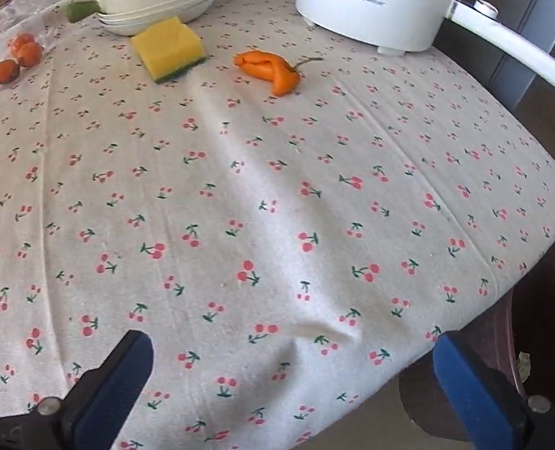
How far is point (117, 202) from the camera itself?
0.230 m

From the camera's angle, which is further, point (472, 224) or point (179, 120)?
point (179, 120)

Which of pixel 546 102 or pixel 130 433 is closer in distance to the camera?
pixel 130 433

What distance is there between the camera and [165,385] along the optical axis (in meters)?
0.165

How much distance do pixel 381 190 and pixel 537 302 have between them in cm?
35.0

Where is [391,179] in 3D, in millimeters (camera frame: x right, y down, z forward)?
(89, -36, 252)

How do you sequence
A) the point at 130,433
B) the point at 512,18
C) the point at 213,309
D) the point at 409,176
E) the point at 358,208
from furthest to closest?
the point at 512,18, the point at 409,176, the point at 358,208, the point at 213,309, the point at 130,433

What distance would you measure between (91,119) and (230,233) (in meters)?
0.192

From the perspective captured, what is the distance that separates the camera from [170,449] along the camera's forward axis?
150mm

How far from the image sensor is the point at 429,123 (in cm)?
30.9

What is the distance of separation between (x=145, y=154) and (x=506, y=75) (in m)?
0.578

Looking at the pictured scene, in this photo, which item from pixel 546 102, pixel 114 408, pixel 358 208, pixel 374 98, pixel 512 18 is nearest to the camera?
pixel 114 408

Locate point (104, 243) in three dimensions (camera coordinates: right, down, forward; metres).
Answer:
(-0.120, 0.012, 0.212)

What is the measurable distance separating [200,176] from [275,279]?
0.102 metres

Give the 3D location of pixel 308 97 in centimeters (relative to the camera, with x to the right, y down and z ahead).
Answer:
(2.8, -12.2, 30.4)

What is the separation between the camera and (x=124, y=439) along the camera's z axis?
0.141 metres

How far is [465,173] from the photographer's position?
0.891 feet

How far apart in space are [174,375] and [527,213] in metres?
0.322

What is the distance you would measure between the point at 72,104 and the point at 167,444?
1.052 feet

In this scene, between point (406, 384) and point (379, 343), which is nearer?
point (379, 343)

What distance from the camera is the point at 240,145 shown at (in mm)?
256

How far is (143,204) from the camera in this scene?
231 millimetres

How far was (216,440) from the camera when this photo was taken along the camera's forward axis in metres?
0.175
